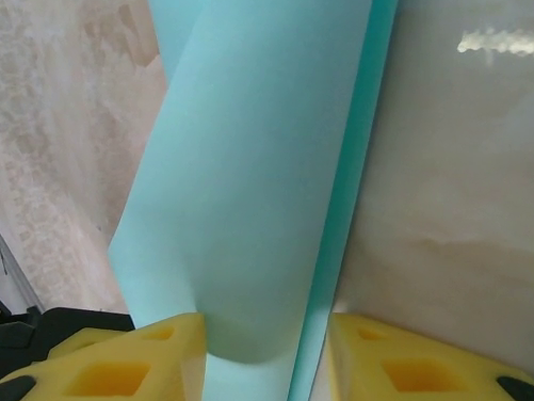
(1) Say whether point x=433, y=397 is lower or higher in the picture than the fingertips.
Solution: lower
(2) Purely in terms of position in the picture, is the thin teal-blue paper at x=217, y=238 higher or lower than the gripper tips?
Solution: higher
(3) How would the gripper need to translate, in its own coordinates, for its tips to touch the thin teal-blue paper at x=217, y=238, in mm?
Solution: left 10, up 23, forward 4
